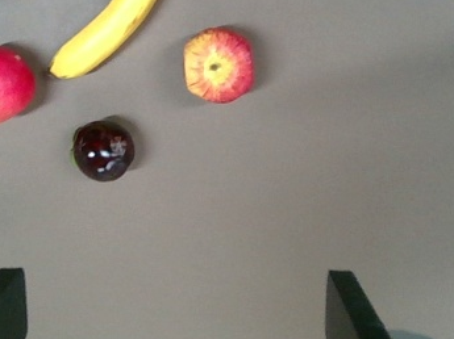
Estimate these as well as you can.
Looking at the image, how far left or right of the fingertips is the banana?
Answer:
8.1 cm to the left
how far till the fingertips are even with the apple at (217, 55)
Answer:
30.1 cm
Vertical offset of the apple at (217, 55) w.r.t. gripper axis, gripper frame.
Answer:
7.9 cm up
how far is the apple at (217, 55) off the gripper centerline, left or right?
Answer:
1.8 cm to the right
